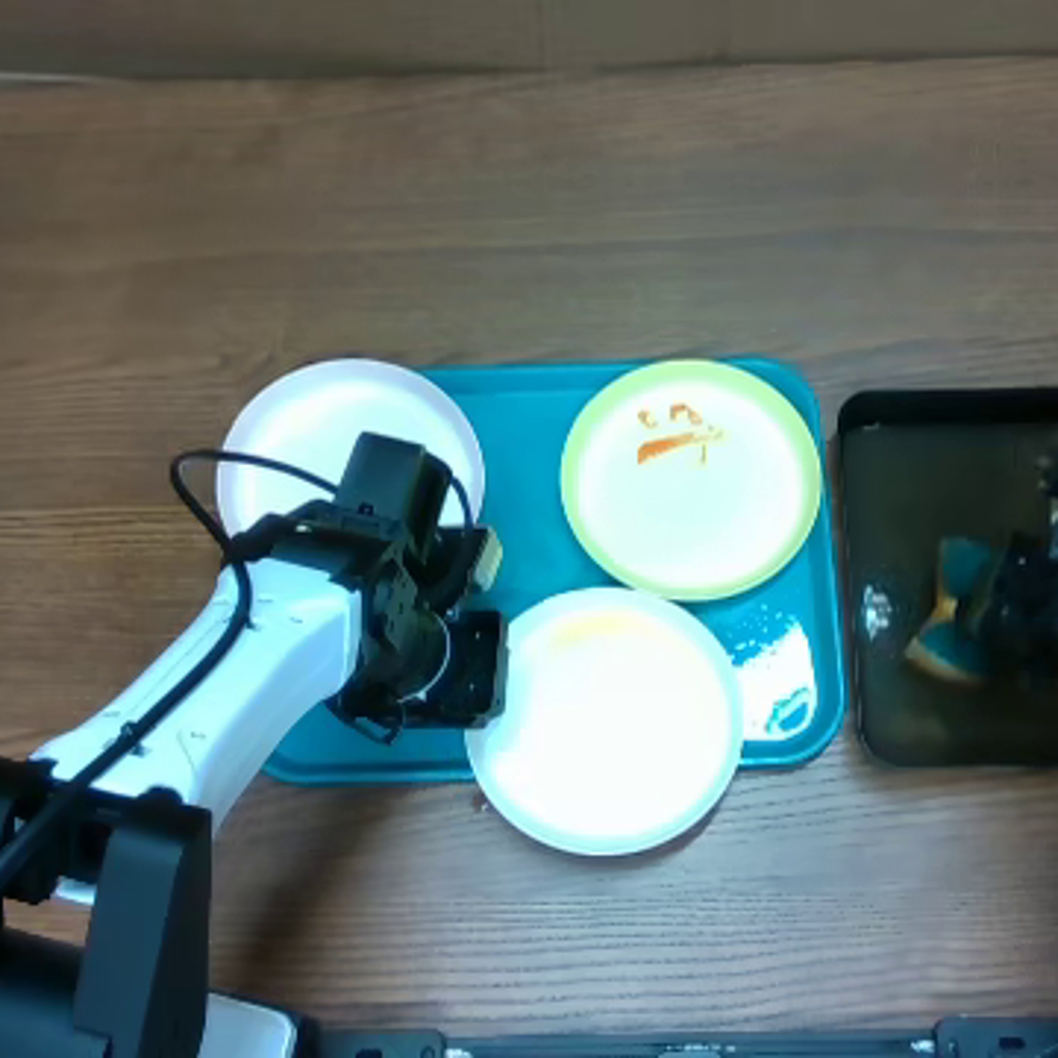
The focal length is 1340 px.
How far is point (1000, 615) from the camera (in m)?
0.785
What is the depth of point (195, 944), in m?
0.464
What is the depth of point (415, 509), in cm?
73.2
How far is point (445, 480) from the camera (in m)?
0.753
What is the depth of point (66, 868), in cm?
47.8
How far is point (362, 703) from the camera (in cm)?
80.5
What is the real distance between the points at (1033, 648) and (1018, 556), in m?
0.054
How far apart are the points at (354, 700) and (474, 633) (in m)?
0.085
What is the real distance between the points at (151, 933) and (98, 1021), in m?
0.034
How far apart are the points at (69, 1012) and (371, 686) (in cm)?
32.2
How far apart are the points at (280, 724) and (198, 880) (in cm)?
12.1
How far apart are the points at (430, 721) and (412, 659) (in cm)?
6.3
